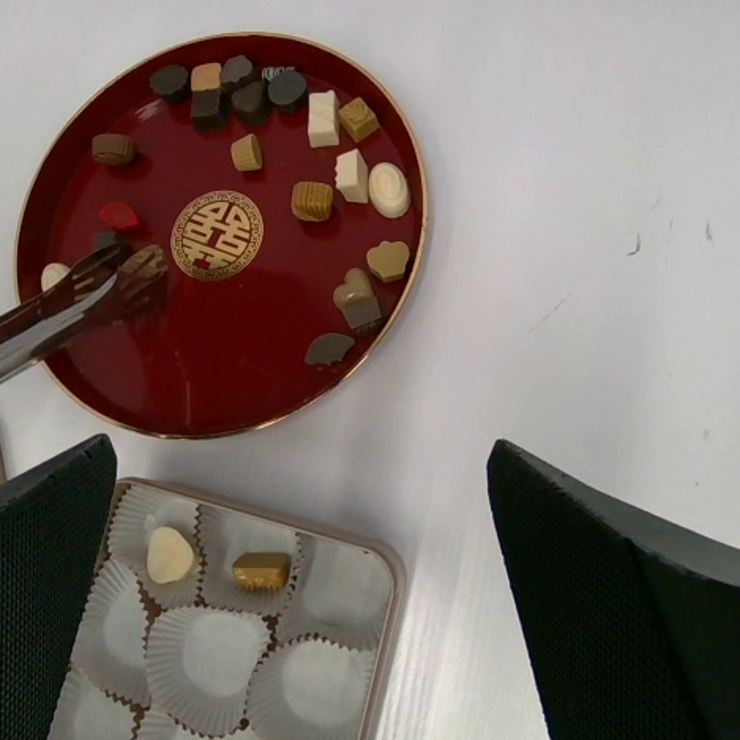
If the arm reached for the image centre instead of the gold-patterned disc, which way would it need to shift to reach the gold-patterned disc, right or left?
=> left
Does moving the gold-patterned disc to the image centre require increasing its x-coordinate?
=> yes
